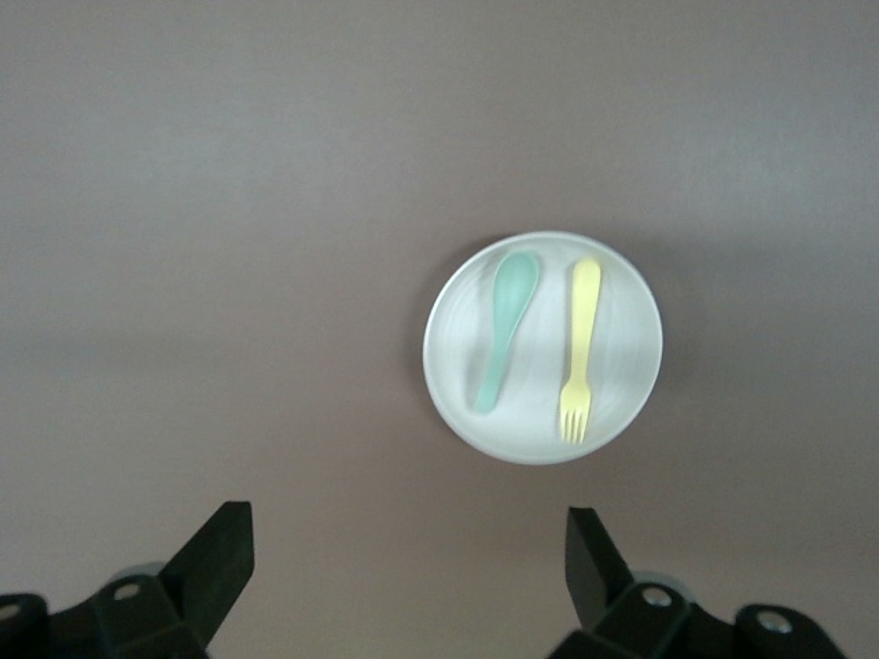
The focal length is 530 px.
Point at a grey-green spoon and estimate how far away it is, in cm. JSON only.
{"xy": [517, 275], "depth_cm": 44.0}
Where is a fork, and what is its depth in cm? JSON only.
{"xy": [574, 398], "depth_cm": 47.2}
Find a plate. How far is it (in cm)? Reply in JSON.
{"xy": [519, 431], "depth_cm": 48.2}
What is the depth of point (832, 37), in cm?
41.0
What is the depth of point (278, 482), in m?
0.499
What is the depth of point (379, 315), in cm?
46.2
